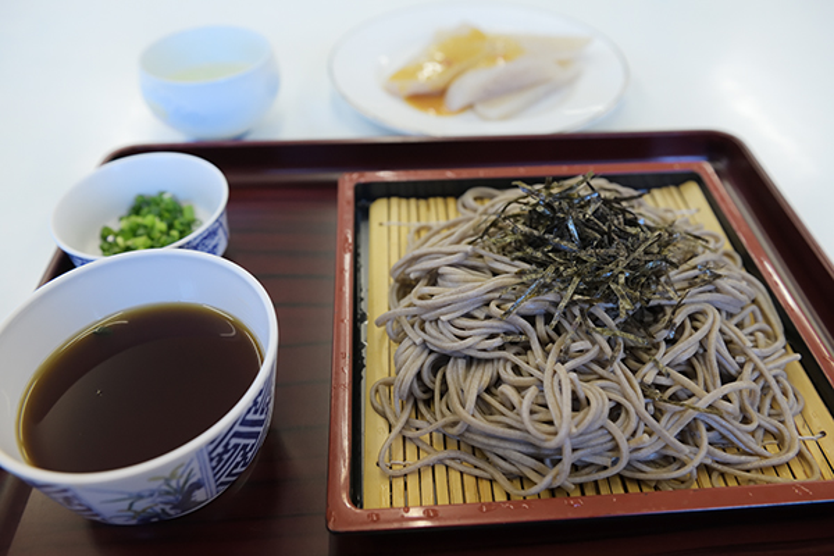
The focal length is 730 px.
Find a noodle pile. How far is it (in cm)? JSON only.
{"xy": [584, 357], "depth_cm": 26.7}
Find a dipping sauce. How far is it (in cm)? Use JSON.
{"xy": [135, 387], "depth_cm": 24.9}
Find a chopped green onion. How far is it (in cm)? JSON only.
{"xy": [149, 224], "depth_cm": 32.9}
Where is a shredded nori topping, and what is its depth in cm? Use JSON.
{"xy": [590, 249], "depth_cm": 27.8}
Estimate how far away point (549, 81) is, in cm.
43.0
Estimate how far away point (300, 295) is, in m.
0.323
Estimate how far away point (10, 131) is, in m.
0.449
